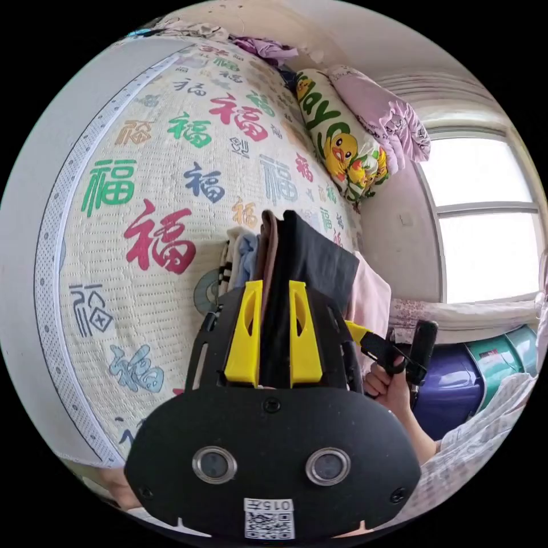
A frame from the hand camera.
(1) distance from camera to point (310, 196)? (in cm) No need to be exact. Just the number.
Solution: 56
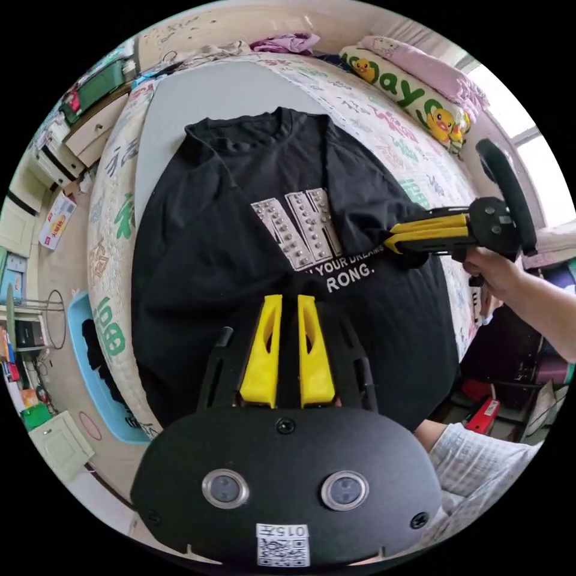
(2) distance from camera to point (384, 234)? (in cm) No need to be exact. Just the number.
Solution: 24
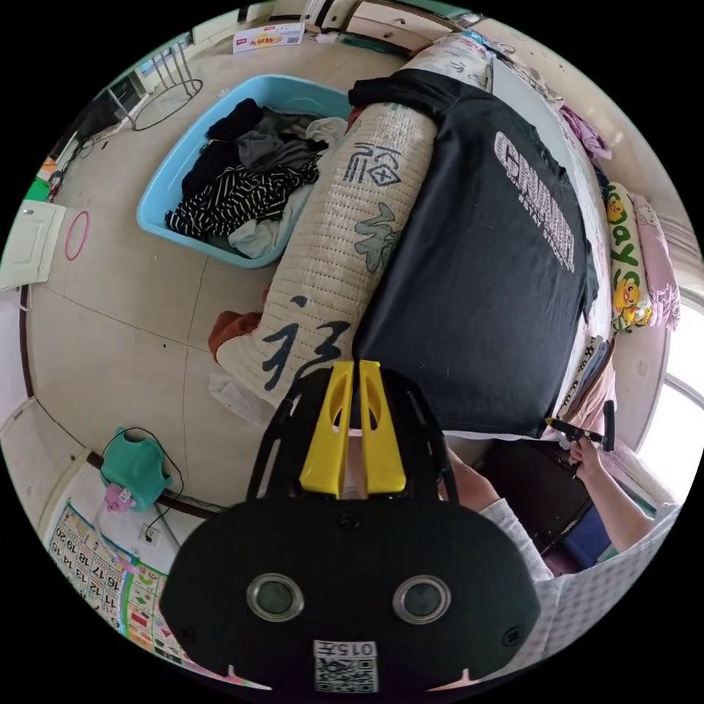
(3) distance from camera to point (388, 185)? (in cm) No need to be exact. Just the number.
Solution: 19
